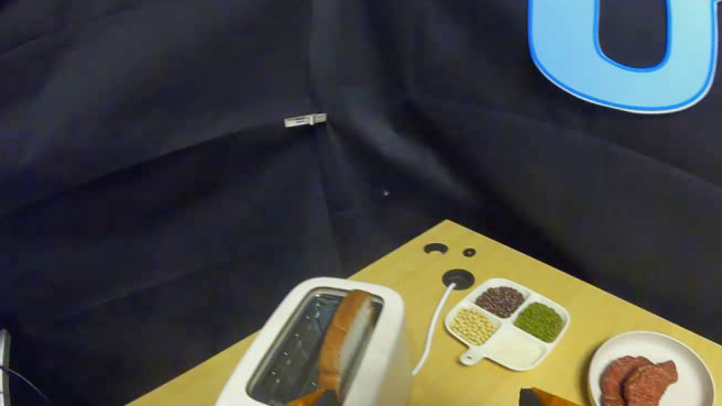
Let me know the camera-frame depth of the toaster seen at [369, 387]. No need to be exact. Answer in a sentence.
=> Its depth is about 24 centimetres.
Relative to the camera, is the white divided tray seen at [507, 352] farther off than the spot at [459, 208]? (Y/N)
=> N
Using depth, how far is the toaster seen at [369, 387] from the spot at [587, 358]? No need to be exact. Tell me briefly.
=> Somewhere around 35 centimetres.
